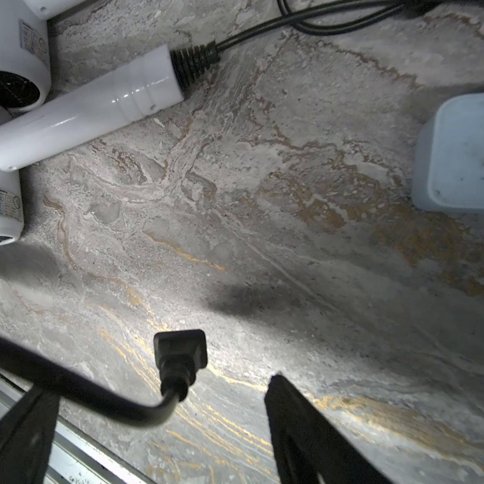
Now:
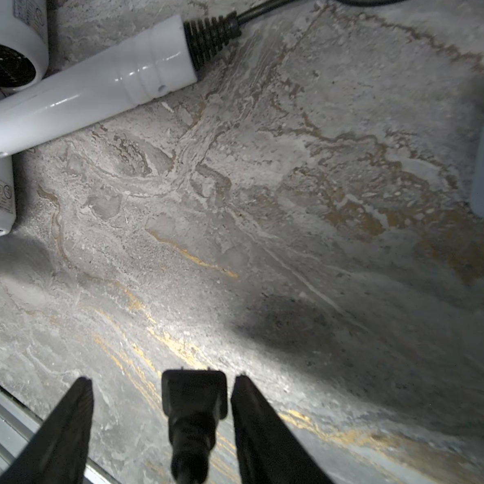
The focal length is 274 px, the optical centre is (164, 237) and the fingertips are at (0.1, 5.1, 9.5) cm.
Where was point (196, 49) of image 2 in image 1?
[182, 74]
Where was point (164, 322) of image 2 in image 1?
[162, 313]
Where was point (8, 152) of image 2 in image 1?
[17, 167]
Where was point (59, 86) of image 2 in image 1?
[64, 108]
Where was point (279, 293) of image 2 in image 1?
[261, 282]
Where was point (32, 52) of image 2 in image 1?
[36, 76]
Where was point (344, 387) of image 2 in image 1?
[318, 360]
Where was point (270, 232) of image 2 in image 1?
[251, 229]
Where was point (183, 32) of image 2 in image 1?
[170, 60]
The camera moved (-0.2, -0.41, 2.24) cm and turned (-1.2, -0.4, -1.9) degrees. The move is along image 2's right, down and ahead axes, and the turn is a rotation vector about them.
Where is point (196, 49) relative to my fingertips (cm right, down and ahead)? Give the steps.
In image 1: (182, 74)
Lens distortion: small
With the camera's turn undone = (182, 74) rotated by (1.2, 0.4, 1.9) degrees = (190, 67)
Disparity in y = 67 - 49 = 18 px
Pixels from centre = 67 - 237 = -170 px
Depth = (focal length * move down - pixels from centre * move ahead) / disparity = (274 * (-0.41) - (-170) * 2.24) / 18 = (-112.34 - (-380.8)) / 18 = 268.46 / 18 = 14.9 cm
Right of the camera ~ 1.8 cm
Down from the camera ~ -9.5 cm
Offset = (right, down, depth) - fingertips = (1.8, -9.5, 14.9) - (0.1, 5.1, 9.5) = (1.7, -14.6, 5.4) cm
Between the fingers? no
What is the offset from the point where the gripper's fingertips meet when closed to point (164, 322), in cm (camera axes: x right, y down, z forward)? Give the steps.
In image 1: (162, 313)
Lens distortion: small
With the camera's turn undone = (162, 313) rotated by (1.2, 0.4, 1.9) degrees = (162, 307)
Disparity in y = 307 - 322 = -15 px
Pixels from centre = 307 - 237 = 70 px
Depth = (focal length * move down - pixels from centre * move ahead) / disparity = (274 * (-0.41) - 70 * 2.24) / (-15) = (-112.34 - 156.8) / (-15) = -269.14 / (-15) = 17.9 cm
Right of the camera ~ 0.0 cm
Down from the camera ~ 5.2 cm
Offset = (right, down, depth) - fingertips = (0.0, 5.2, 17.9) - (0.1, 5.1, 9.5) = (-0.1, 0.1, 8.4) cm
Between the fingers? no
